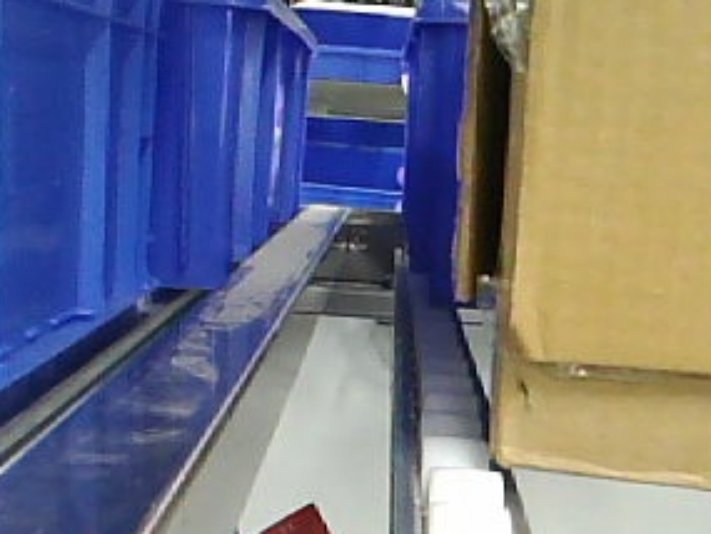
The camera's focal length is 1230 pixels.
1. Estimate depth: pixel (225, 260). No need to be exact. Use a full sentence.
The range from the camera to pixel (225, 260) is 71 cm.
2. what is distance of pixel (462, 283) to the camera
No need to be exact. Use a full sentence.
As far as I can tell, pixel (462, 283) is 39 cm from the camera.
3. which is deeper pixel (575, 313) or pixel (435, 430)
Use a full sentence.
Of pixel (575, 313) and pixel (435, 430), the camera is farther from pixel (435, 430).
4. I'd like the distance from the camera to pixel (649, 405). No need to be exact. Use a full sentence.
Pixel (649, 405) sits 36 cm from the camera.
